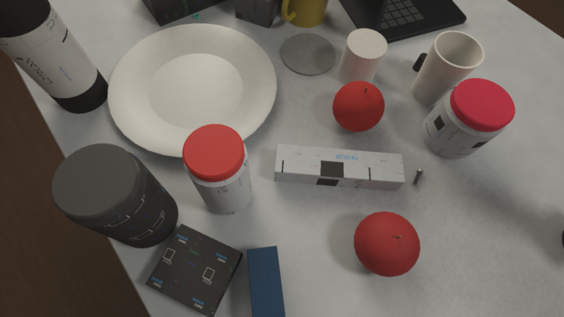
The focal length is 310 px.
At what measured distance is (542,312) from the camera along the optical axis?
385 mm

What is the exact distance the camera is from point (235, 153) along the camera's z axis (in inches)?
12.13

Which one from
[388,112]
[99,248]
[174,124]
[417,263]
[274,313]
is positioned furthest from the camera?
[99,248]

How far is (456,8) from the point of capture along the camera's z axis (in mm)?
602

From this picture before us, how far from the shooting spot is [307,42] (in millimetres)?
555

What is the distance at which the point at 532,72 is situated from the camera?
55.7 cm

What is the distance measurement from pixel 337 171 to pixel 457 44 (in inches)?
10.69

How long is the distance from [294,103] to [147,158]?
240 millimetres

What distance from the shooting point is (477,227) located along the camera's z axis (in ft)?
1.404

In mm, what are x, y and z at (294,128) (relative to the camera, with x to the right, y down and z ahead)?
(19, -47, 481)

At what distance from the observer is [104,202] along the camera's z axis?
0.269 meters

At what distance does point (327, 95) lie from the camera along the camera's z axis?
0.511 m

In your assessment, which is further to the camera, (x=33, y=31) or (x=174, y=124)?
(x=174, y=124)

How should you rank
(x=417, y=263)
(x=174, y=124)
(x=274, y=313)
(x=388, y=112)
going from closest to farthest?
(x=274, y=313) → (x=417, y=263) → (x=174, y=124) → (x=388, y=112)

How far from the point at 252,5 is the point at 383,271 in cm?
47.1

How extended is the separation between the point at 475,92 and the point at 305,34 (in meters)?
0.298

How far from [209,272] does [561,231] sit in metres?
0.485

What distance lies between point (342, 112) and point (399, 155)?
0.099m

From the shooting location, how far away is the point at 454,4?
607mm

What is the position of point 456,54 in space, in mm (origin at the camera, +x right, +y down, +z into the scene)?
(268, -160, 472)

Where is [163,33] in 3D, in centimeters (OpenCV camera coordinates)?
(-20.4, -21.6, 52.9)
